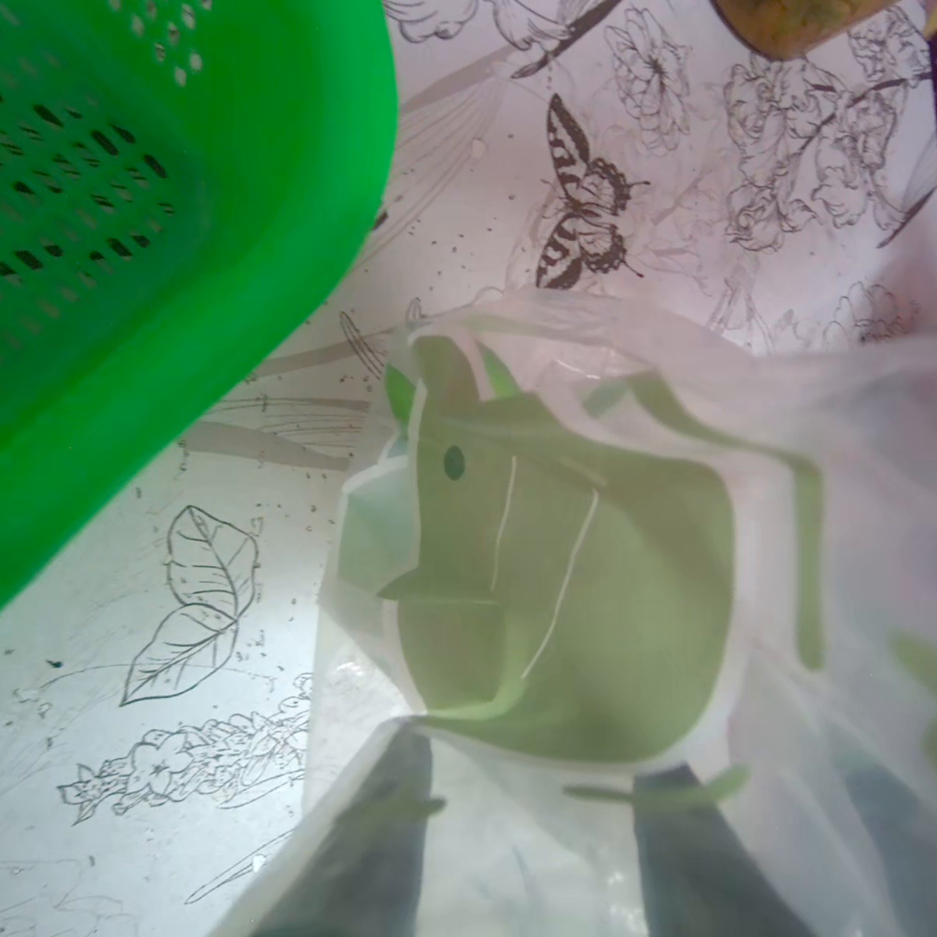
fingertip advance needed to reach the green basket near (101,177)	4.9 in
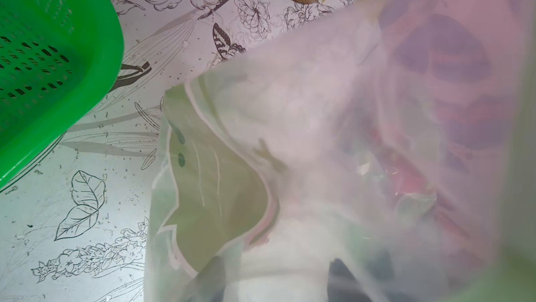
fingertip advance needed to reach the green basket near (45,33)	7.0 in
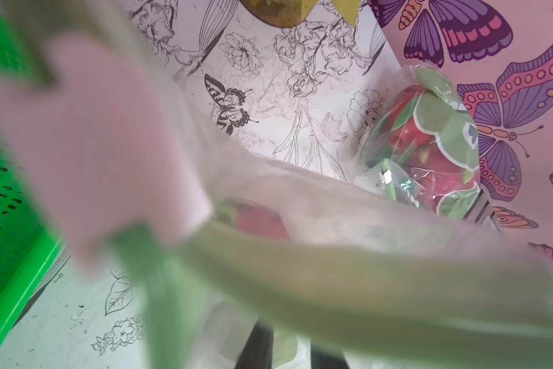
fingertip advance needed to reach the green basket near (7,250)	4.7 in
